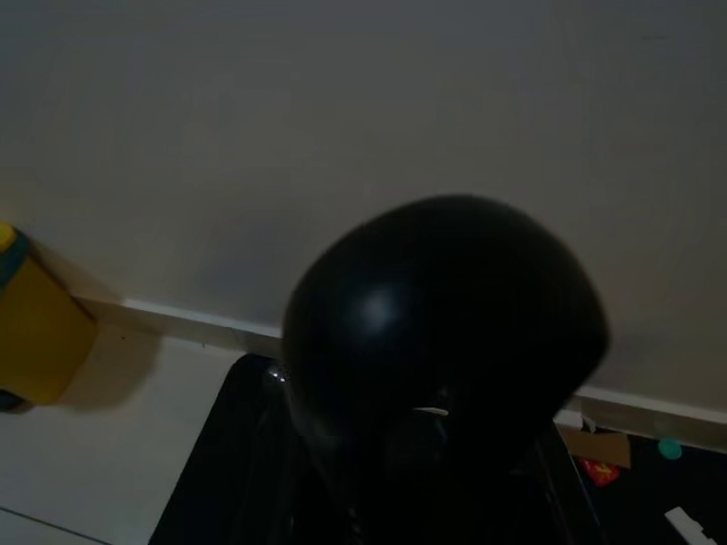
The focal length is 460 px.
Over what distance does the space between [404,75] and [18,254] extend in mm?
758

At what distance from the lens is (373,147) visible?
1.488 ft

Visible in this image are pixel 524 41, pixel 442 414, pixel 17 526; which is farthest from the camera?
pixel 17 526

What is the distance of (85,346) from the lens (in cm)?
93.5

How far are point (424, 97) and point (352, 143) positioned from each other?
8.9cm

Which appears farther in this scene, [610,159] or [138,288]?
[138,288]

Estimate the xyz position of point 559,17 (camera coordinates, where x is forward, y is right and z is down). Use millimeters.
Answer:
(328, 136, -182)

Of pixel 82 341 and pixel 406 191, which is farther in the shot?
pixel 82 341

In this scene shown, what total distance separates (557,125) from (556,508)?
14.99 inches

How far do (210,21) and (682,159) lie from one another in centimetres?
41.8

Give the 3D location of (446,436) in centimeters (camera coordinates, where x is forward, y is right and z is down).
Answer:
(7.7, 1.3, 2.8)

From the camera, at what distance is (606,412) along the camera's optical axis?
0.730 m

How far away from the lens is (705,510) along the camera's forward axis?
2.250 feet

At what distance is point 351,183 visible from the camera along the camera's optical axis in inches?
19.60

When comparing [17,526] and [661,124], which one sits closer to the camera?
[661,124]

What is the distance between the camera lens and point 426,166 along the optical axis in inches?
17.97

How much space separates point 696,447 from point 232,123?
2.756 ft

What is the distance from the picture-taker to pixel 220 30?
396 mm

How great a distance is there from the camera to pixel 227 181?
54.4 cm

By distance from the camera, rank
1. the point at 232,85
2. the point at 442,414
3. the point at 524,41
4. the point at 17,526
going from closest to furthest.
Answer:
the point at 442,414 → the point at 524,41 → the point at 232,85 → the point at 17,526

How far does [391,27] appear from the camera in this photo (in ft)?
1.182

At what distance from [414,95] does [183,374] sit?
2.392ft

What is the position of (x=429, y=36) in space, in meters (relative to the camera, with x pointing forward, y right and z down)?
(0.359, 0.048, -0.184)
